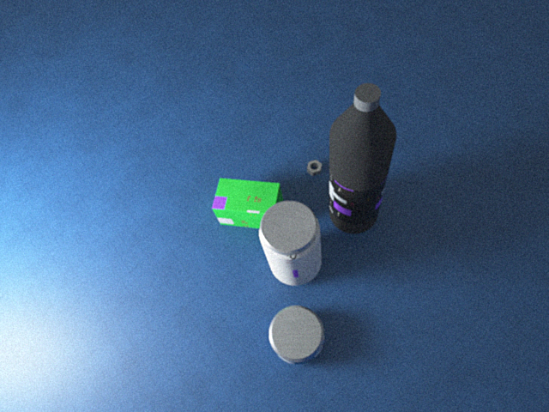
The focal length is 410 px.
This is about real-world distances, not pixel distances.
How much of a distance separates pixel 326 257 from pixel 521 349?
32.3 cm

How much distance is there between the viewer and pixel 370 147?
517 millimetres

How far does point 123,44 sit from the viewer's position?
104.2 centimetres

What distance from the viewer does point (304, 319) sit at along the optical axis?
0.640 metres

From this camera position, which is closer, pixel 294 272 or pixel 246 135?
pixel 294 272

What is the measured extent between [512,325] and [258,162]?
520 millimetres

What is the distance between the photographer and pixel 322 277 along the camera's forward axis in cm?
70.4

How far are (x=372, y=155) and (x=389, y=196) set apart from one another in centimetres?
25.6

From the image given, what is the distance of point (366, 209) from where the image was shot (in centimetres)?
65.3

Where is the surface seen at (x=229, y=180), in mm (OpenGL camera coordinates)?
(-81, 45, -737)

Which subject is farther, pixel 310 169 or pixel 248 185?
pixel 310 169

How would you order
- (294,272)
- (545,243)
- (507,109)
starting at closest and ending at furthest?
(294,272) < (545,243) < (507,109)

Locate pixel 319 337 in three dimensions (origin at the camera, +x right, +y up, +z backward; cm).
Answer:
(6.8, -20.0, -62.5)

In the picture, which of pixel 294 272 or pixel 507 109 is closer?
pixel 294 272

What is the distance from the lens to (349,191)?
1.986 feet

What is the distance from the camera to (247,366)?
652 mm

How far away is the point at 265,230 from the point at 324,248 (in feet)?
0.581

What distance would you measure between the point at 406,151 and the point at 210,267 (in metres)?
0.433

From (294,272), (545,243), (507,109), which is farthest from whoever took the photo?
(507,109)

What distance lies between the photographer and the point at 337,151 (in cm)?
54.0

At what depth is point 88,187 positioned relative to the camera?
0.848 meters

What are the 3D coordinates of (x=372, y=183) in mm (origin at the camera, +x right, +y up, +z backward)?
(139, 32, -581)

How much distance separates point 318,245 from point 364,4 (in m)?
0.694
